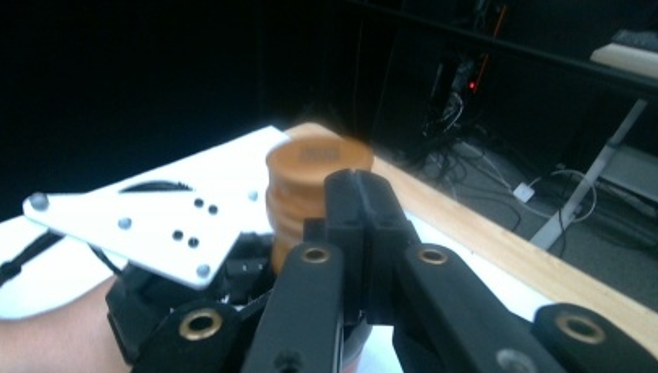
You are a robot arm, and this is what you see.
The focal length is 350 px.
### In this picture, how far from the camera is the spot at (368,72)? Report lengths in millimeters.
1404 millimeters

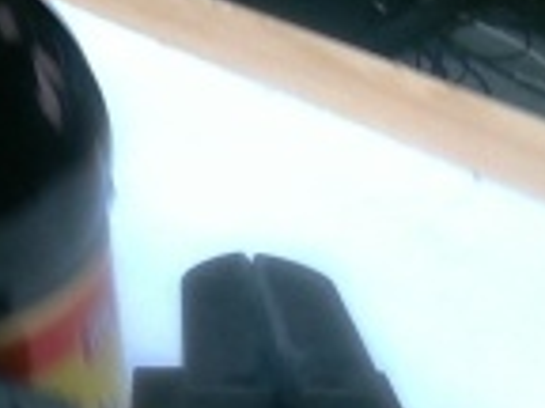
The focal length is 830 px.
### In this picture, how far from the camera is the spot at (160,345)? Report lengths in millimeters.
303 millimeters

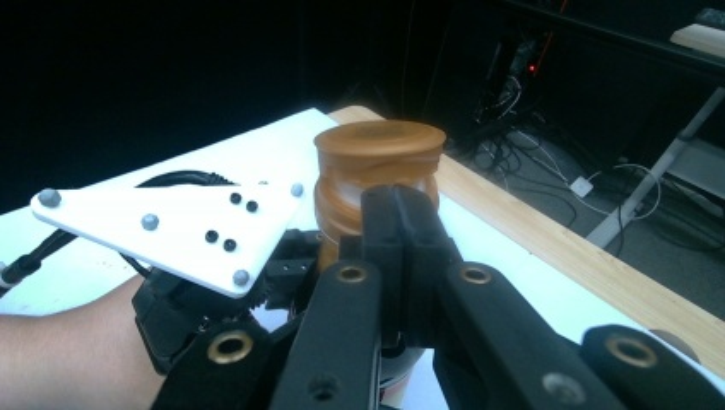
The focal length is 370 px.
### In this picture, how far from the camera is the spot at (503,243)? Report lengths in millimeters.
421 millimeters

